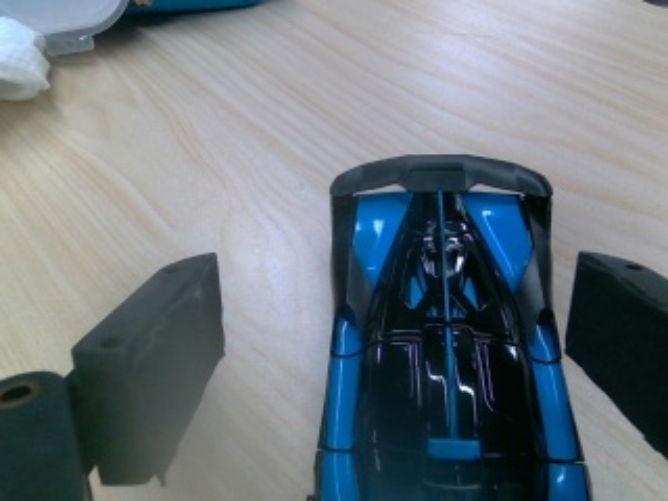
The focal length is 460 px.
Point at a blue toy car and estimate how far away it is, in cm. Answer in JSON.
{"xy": [447, 426], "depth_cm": 10.3}
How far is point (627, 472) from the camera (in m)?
0.124
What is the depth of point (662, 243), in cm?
16.2
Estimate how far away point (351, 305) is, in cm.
12.8
